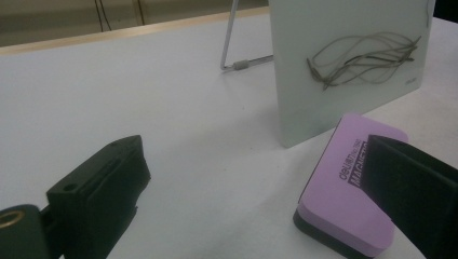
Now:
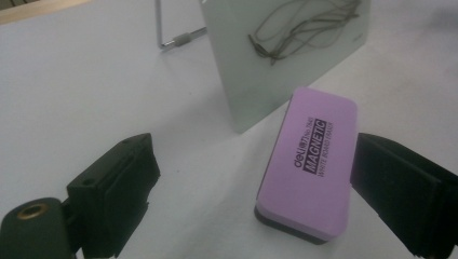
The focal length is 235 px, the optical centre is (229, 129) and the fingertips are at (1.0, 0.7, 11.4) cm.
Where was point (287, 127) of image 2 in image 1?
[334, 145]
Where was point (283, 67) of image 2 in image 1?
[334, 94]
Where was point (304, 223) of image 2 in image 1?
[346, 230]
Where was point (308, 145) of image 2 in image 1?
[354, 162]
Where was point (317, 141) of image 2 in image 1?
[363, 160]
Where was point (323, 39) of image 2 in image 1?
[375, 75]
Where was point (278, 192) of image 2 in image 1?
[321, 197]
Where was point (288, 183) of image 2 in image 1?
[332, 192]
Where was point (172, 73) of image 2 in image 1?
[229, 90]
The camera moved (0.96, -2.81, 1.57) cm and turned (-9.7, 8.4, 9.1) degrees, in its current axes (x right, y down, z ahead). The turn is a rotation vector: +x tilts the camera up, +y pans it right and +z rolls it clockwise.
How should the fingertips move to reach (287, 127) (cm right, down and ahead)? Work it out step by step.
In image 1: (334, 145)
Lens distortion: small
With the camera's turn undone = (334, 145) rotated by (9.7, -8.4, -9.1) degrees = (294, 92)
Disparity in y = 92 - 127 = -35 px
Pixels from centre = 92 - 129 = -37 px
Depth = (focal length * move down - pixels from centre * move ahead) / disparity = (235 * (-2.81) - (-37) * 1.57) / (-35) = (-660.35 - (-58.09)) / (-35) = -602.26 / (-35) = 17.2 cm
Right of the camera = (x - centre x) * depth / focal length = (287 - 229) * 17.2 / 235 = 4.2 cm
Down from the camera = (y - centre y) * depth / focal length = (127 - 129) * 17.2 / 235 = -0.1 cm
From the fingertips = (right, down, depth) - fingertips = (4.2, -0.1, 17.2) - (1.0, 0.7, 11.4) = (3.2, -0.8, 5.8) cm
Between the fingers? no
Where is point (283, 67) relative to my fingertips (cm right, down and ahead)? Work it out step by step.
In image 1: (334, 94)
Lens distortion: small
With the camera's turn undone = (334, 94) rotated by (9.7, -8.4, -9.1) degrees = (289, 41)
Disparity in y = 41 - 67 = -26 px
Pixels from centre = 41 - 129 = -88 px
Depth = (focal length * move down - pixels from centre * move ahead) / disparity = (235 * (-2.81) - (-88) * 1.57) / (-26) = (-660.35 - (-138.16)) / (-26) = -522.19 / (-26) = 20.1 cm
Right of the camera = (x - centre x) * depth / focal length = (283 - 229) * 20.1 / 235 = 4.6 cm
Down from the camera = (y - centre y) * depth / focal length = (67 - 129) * 20.1 / 235 = -5.3 cm
From the fingertips = (right, down, depth) - fingertips = (4.6, -5.3, 20.1) - (1.0, 0.7, 11.4) = (3.6, -6.0, 8.7) cm
Between the fingers? no
